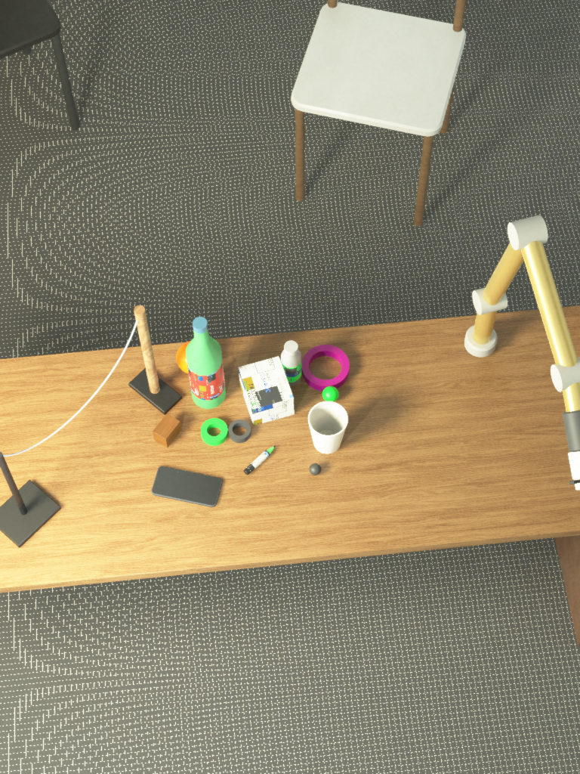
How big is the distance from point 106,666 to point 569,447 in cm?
150.7

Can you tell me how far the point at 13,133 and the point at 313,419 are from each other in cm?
197.8

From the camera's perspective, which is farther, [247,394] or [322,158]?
[322,158]

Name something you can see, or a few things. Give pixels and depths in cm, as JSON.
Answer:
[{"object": "box", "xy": [266, 391], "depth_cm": 295.2}, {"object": "bottle", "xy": [291, 362], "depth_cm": 296.2}]

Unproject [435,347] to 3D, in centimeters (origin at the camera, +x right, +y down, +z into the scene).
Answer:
(33.2, -9.0, 309.4)

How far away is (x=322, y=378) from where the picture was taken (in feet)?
10.029

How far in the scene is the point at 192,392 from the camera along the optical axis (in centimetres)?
299.1

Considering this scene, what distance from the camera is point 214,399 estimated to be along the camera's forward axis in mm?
2989

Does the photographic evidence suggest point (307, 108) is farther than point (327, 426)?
Yes

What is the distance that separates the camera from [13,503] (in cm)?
289.7

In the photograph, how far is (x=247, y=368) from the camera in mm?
2980

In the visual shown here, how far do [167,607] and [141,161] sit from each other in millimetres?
1507

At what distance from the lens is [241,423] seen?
298.5 cm

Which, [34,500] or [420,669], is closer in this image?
[34,500]

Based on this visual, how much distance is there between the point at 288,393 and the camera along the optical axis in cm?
294.9

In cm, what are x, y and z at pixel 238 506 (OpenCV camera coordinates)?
(-11.1, 25.5, 290.6)

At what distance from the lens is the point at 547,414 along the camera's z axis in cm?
300.7

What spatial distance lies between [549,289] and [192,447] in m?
0.869
